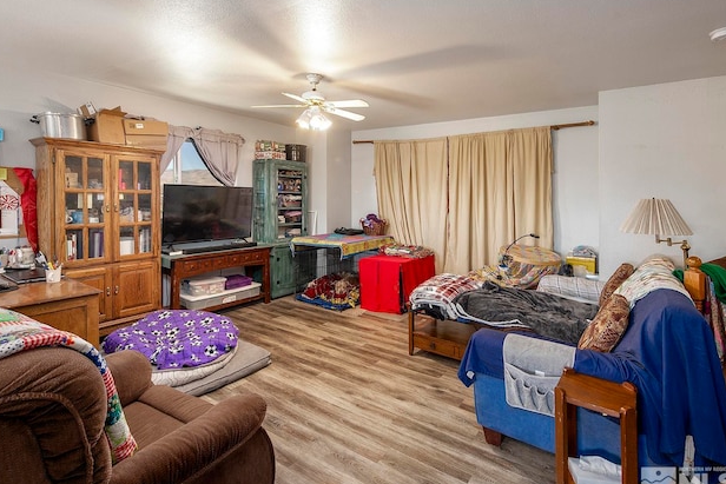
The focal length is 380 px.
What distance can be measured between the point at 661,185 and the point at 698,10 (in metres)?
1.73

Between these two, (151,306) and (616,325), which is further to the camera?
(151,306)

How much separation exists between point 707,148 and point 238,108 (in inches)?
186

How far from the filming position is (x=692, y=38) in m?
2.59

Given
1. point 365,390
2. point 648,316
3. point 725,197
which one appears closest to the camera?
point 648,316

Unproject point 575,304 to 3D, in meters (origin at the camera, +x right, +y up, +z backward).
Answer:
(1.73, -0.51, -3.12)

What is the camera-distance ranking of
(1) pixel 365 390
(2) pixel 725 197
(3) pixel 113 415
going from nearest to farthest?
(3) pixel 113 415
(1) pixel 365 390
(2) pixel 725 197

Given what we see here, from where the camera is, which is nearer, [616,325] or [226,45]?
[616,325]

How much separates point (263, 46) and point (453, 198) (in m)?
3.43

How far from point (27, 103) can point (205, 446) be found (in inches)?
145

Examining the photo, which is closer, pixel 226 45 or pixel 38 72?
pixel 226 45

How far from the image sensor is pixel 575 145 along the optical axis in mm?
4598

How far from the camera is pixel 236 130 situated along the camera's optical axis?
4.98 metres

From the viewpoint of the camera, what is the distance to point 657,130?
3512 mm

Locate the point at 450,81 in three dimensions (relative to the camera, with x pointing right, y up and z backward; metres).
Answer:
(0.81, 1.47, -3.54)

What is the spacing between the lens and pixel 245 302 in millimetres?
4852

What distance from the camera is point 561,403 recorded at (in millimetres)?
1664

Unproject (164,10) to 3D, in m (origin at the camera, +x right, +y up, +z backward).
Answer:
(-1.14, 1.33, -2.20)

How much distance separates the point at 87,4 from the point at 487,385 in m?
3.07

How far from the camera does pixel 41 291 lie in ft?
8.37

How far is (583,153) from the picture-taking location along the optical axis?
455cm

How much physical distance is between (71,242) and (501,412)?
3609 mm

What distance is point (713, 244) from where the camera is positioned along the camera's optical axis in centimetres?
336
